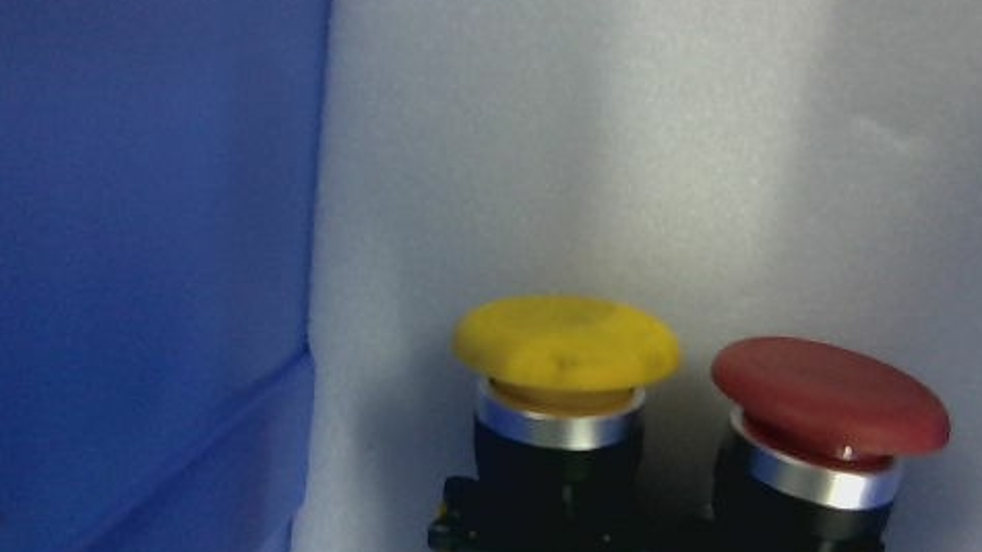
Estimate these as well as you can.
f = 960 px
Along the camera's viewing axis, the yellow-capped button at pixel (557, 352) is 16.1 centimetres out.
